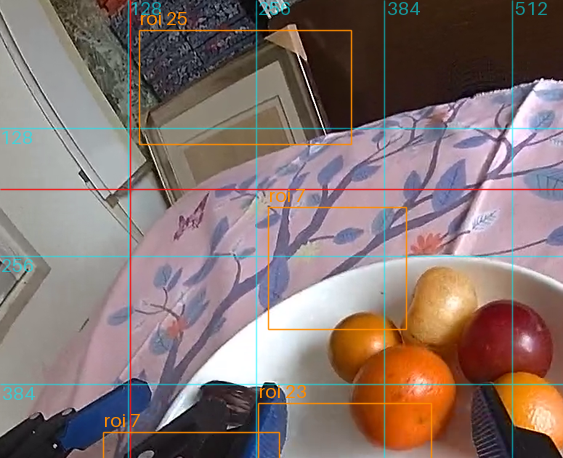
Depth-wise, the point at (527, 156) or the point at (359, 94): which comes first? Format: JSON {"result": "point at (527, 156)"}
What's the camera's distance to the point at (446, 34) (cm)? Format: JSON {"result_cm": 86.9}
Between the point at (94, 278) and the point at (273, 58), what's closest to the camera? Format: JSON {"result": "point at (273, 58)"}
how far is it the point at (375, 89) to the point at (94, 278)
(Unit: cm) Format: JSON {"result_cm": 99.1}
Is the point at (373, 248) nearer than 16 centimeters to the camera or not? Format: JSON {"result": false}
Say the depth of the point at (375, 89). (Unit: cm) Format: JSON {"result_cm": 102.3}
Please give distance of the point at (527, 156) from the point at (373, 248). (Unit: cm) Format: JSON {"result_cm": 13.3}
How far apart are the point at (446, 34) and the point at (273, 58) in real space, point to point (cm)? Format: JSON {"result_cm": 42.2}
